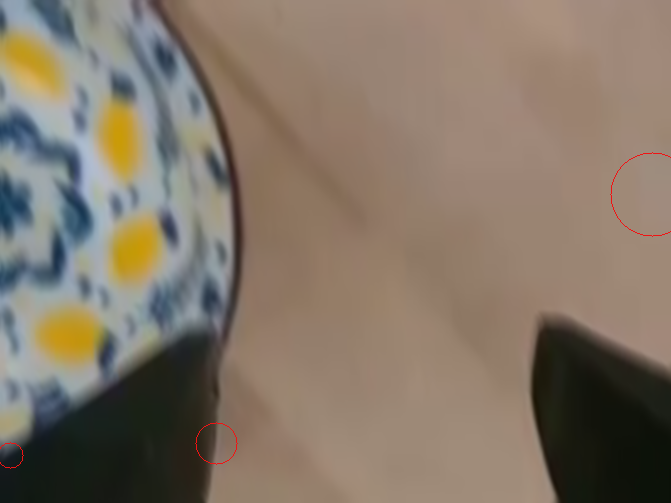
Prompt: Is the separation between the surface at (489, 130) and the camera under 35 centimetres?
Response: yep

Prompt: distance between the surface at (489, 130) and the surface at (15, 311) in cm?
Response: 11.7

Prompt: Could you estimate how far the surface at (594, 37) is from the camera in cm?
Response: 17.5

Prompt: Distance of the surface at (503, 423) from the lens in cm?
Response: 18.8

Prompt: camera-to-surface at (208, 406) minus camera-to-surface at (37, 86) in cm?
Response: -7.8

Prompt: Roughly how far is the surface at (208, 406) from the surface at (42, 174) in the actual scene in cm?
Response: 10.4

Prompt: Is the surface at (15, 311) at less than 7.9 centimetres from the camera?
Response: nope

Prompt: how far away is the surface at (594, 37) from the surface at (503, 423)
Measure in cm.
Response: 9.0

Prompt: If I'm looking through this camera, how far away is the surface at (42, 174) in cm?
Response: 17.7

